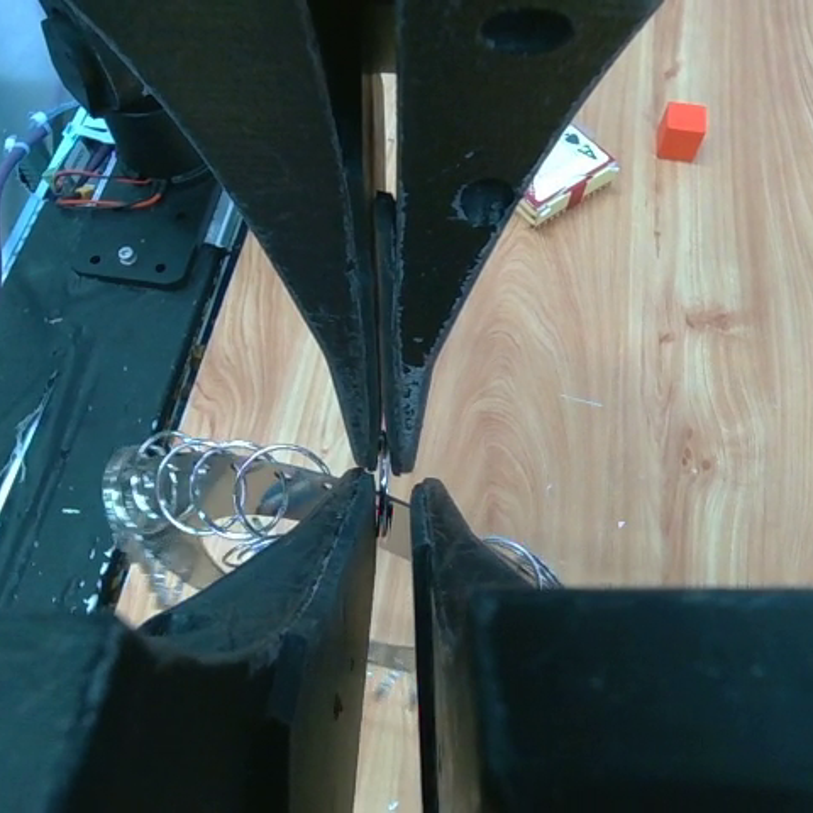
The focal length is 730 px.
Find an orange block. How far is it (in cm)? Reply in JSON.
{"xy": [685, 117], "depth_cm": 46.4}
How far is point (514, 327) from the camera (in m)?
0.420
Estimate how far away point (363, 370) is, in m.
0.123
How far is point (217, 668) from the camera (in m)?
0.045
